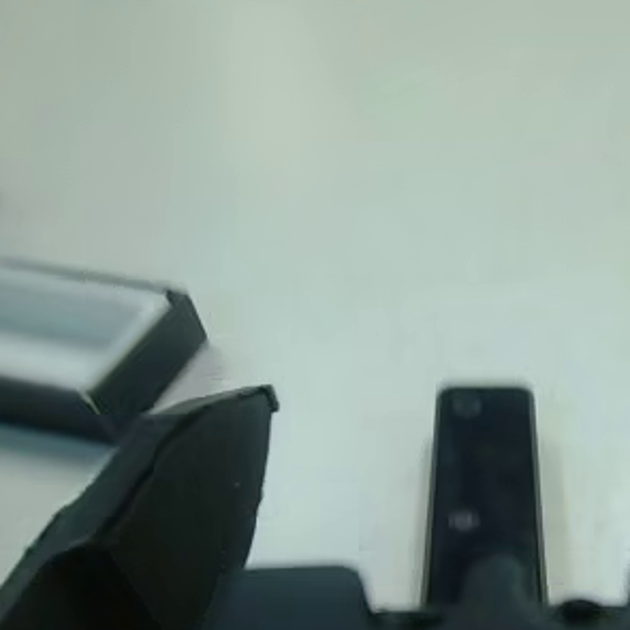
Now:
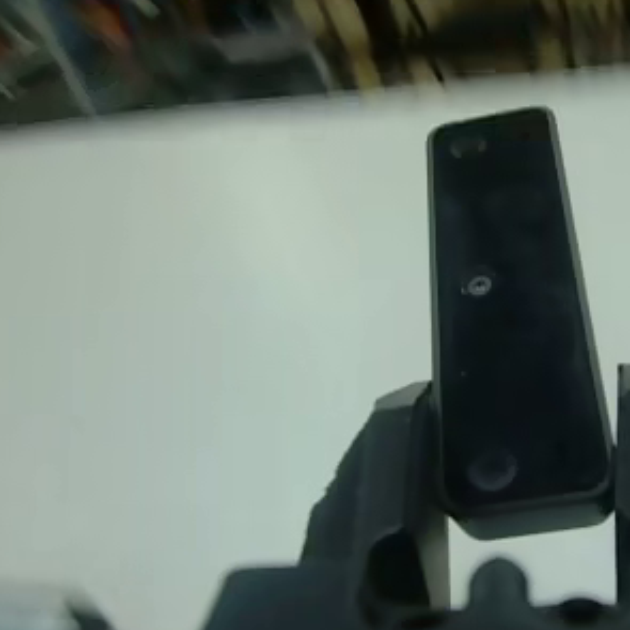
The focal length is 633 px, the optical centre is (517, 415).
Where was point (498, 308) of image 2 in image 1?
moved
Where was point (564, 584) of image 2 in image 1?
out of view
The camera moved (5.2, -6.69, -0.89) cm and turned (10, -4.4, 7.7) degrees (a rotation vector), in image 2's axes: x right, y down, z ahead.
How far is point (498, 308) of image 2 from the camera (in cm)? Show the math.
Match in image 1: it moved, so can't triangulate
Depth by eye ≈ 11.8 cm
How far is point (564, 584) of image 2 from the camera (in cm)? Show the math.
Match in image 1: out of view, so can't triangulate
Depth by eye ≈ 24.1 cm
